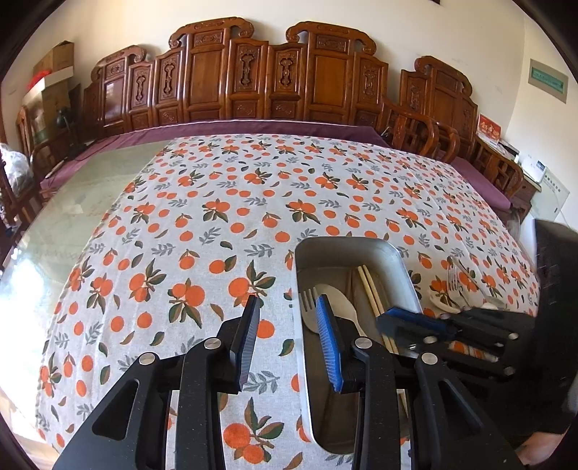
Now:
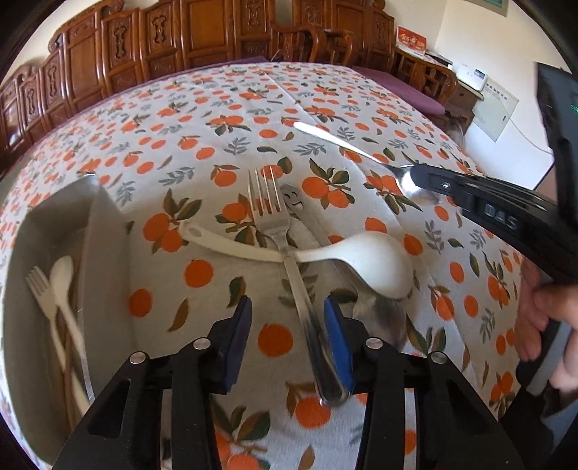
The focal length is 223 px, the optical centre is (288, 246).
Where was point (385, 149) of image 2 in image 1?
[487, 256]
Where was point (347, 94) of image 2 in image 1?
[461, 202]
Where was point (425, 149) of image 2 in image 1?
[504, 256]
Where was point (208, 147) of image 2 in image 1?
[408, 236]
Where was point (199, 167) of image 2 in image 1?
[410, 250]
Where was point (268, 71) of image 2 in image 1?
[406, 164]
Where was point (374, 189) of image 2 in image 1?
[485, 283]
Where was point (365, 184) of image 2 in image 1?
[481, 280]
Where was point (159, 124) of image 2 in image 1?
[357, 195]
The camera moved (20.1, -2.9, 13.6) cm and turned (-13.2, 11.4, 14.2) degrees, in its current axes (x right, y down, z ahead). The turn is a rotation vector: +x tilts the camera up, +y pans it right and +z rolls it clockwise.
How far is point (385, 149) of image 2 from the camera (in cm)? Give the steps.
Same point in image 1: (487, 256)
Lens distortion: too large to triangulate
Estimated depth ≈ 24.5 cm
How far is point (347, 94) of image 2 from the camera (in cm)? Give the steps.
Same point in image 1: (461, 202)
Lens distortion: too large to triangulate
Estimated depth ≈ 34.6 cm
